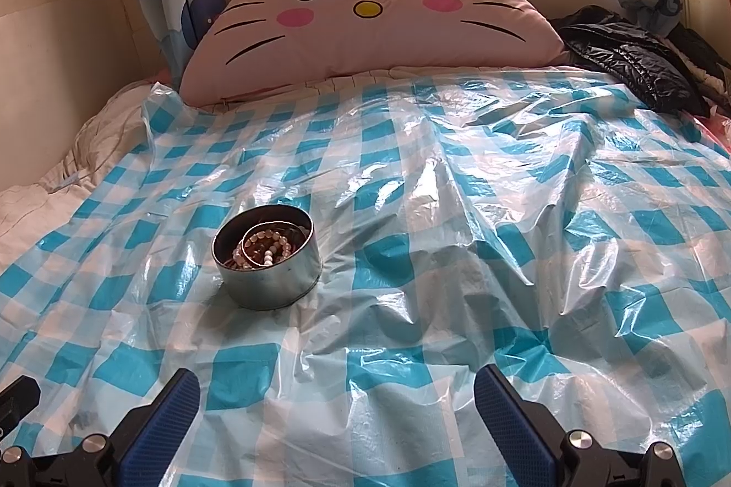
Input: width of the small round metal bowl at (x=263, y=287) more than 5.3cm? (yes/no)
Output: yes
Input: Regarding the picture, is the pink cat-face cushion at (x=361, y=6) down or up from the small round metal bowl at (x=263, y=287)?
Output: up
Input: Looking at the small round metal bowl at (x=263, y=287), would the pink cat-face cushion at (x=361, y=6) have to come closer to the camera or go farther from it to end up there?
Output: closer
